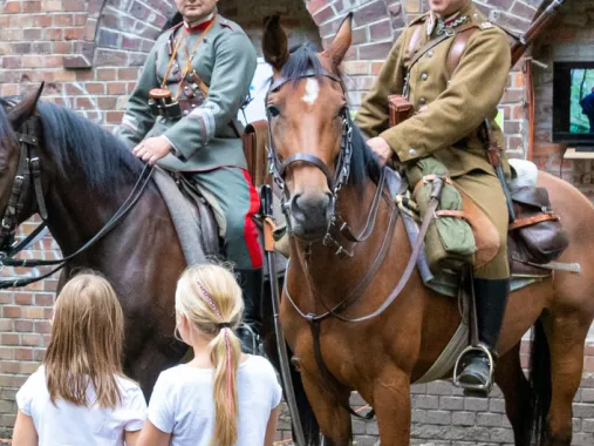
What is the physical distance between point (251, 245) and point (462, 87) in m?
1.19

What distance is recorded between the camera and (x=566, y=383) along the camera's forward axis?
21.8 feet

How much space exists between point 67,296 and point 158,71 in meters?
2.56

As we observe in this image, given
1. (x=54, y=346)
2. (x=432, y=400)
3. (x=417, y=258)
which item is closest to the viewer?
(x=54, y=346)

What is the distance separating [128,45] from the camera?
8.61m

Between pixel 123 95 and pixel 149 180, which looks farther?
pixel 123 95

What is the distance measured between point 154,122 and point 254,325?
1085 mm

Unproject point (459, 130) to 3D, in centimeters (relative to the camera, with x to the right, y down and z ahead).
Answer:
(66, -38, 561)

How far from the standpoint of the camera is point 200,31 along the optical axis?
613 cm

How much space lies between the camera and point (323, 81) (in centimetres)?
497

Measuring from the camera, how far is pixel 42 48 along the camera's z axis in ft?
28.7

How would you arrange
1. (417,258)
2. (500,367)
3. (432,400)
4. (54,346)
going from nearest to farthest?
1. (54,346)
2. (417,258)
3. (500,367)
4. (432,400)

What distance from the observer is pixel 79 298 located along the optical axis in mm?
3851

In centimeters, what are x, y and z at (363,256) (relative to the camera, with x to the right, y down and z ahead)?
(26, 13, 542)

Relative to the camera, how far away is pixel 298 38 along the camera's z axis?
893 cm

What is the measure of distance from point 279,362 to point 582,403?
2740 millimetres

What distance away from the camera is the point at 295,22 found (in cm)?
884

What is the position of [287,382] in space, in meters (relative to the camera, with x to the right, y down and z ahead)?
(-0.05, 0.73, 6.18)

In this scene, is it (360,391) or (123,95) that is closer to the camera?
(360,391)

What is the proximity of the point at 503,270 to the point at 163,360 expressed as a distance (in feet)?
4.85

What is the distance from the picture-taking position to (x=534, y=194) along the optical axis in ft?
20.4

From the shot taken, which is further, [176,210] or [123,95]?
[123,95]

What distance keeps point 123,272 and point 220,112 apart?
2.78ft
